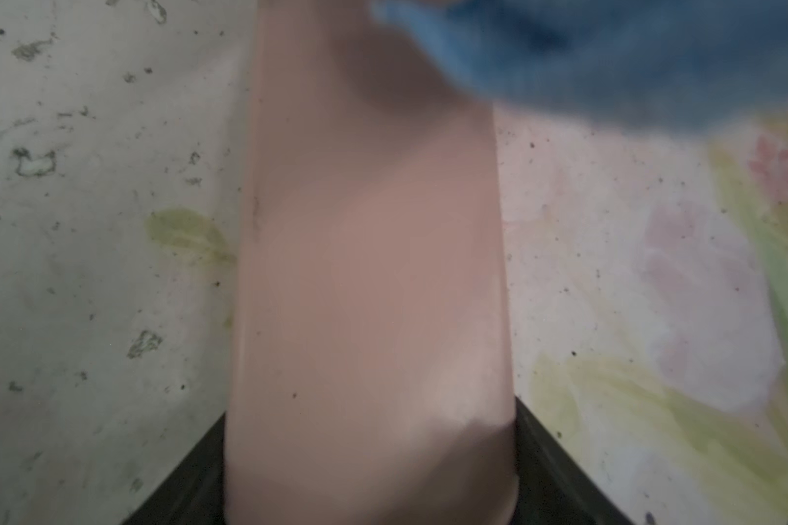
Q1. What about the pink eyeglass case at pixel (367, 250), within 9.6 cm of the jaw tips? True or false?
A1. true

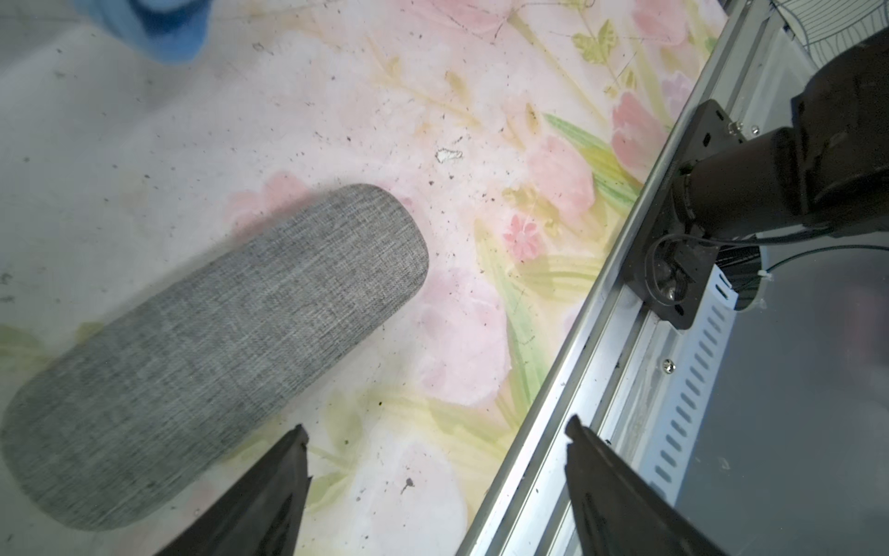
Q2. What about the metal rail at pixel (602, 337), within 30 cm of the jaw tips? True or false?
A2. true

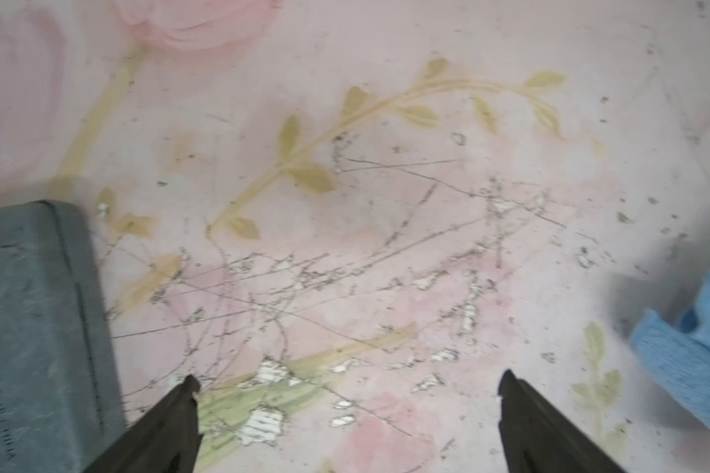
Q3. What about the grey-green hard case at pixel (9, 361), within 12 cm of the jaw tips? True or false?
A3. false

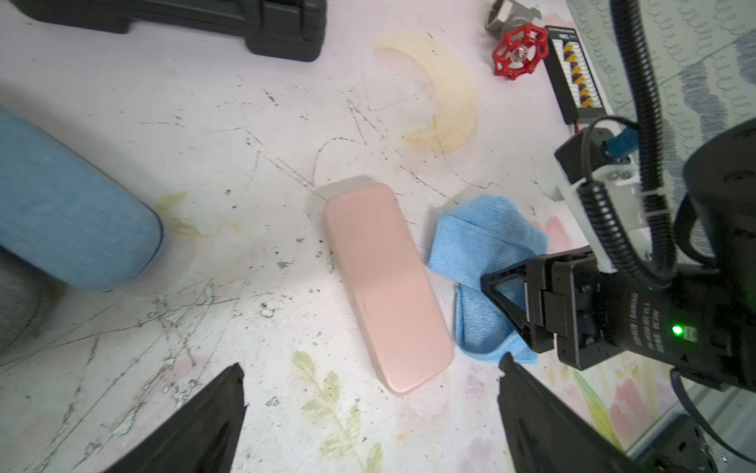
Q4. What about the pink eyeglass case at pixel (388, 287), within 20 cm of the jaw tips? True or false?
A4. true

